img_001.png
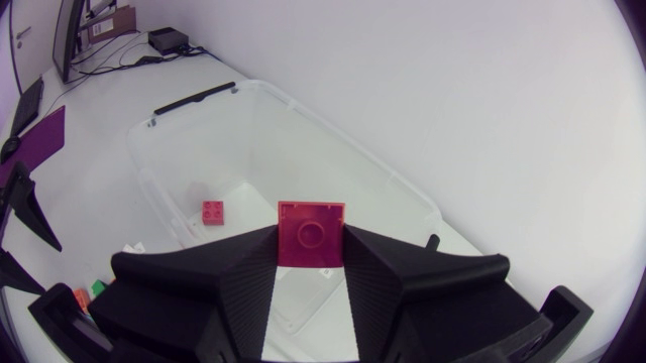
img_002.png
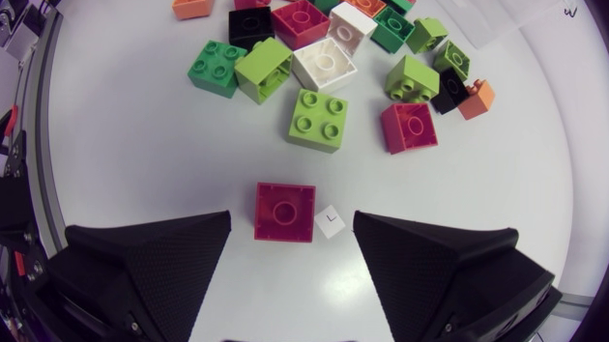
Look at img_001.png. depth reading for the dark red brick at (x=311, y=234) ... 10.3 cm
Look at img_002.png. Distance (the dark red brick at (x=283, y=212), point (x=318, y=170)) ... 3.8 cm
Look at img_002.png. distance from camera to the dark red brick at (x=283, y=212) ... 12.2 cm
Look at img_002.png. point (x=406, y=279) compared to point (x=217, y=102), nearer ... point (x=406, y=279)
